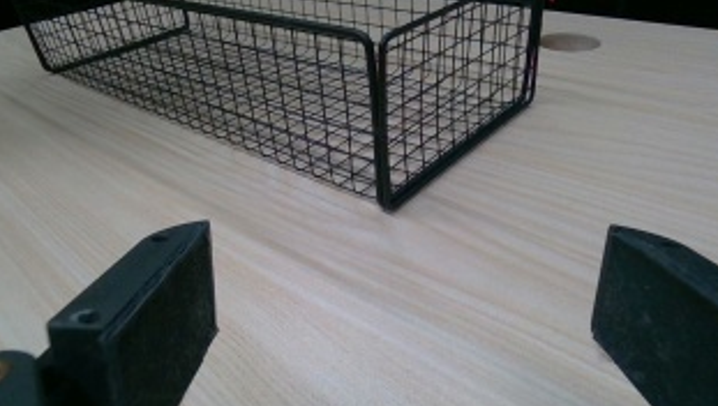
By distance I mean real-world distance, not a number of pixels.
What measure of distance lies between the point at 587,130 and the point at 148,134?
0.259 meters

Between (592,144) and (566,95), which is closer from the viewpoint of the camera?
(592,144)

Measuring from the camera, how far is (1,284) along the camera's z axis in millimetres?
203

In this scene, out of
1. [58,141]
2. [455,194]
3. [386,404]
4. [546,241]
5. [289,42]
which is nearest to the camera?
[386,404]

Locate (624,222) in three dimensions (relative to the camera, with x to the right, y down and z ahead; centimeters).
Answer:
(11.0, 0.8, 20.8)

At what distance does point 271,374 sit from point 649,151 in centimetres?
21.5

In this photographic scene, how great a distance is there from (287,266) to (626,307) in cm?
13.9

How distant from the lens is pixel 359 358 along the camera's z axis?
0.160 metres

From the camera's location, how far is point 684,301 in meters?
0.070

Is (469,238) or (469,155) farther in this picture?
(469,155)

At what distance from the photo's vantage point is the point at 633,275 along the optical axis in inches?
3.14

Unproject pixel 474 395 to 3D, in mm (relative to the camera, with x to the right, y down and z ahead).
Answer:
(34, 57, 147)

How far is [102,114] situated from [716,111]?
38.4 cm

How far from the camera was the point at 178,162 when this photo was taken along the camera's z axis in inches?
11.02

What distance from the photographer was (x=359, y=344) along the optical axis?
16.5cm

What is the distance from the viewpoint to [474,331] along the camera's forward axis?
0.167 metres

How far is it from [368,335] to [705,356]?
0.113m

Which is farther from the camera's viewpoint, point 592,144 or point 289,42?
point 289,42

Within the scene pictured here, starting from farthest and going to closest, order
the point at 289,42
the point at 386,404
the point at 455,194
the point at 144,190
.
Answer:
the point at 289,42
the point at 144,190
the point at 455,194
the point at 386,404

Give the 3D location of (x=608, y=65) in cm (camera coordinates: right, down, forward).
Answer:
(17.5, -9.6, 35.4)

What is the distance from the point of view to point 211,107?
32.0 centimetres

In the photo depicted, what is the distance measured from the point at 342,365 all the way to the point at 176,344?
0.095 m

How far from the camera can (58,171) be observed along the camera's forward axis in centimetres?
27.9
